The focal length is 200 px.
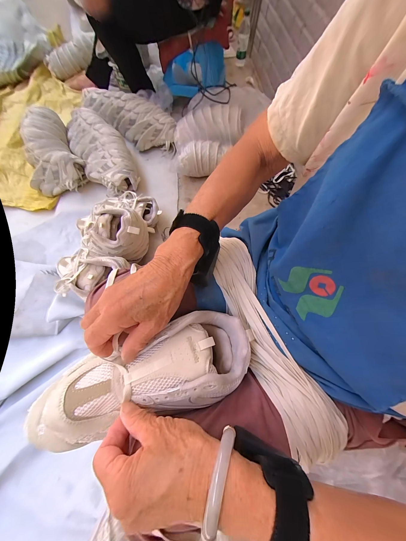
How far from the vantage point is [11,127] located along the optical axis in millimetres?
1050

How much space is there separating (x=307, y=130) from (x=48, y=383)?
868 mm

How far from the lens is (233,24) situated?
1547 millimetres

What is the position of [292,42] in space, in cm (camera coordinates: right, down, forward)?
(39.7, -101.1, 89.3)

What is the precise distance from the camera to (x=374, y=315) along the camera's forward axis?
191mm

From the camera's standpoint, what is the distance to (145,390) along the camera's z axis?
21.5 centimetres

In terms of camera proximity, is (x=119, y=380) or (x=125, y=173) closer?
(x=119, y=380)

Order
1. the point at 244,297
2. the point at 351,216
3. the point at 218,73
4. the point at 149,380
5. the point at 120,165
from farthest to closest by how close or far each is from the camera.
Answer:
the point at 218,73, the point at 120,165, the point at 244,297, the point at 149,380, the point at 351,216

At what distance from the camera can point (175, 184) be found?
3.124ft

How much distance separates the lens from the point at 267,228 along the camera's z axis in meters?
0.342

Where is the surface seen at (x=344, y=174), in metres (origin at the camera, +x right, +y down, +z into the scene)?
(0.121, -0.082, 0.172)

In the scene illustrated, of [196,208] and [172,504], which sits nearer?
[172,504]

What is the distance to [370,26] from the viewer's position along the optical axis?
141 millimetres

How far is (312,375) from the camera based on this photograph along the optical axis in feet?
0.875

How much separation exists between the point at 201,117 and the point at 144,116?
0.291m

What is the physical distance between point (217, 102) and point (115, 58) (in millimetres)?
554

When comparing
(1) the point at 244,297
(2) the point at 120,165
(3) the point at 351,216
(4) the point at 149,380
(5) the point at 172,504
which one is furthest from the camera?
(2) the point at 120,165

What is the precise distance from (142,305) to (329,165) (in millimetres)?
225

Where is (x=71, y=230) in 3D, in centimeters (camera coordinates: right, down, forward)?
(-54.2, -16.3, 83.1)

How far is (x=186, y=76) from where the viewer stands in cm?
128.8

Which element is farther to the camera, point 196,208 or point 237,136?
point 237,136

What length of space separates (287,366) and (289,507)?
14.7cm

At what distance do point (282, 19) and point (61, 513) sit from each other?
1.941 metres
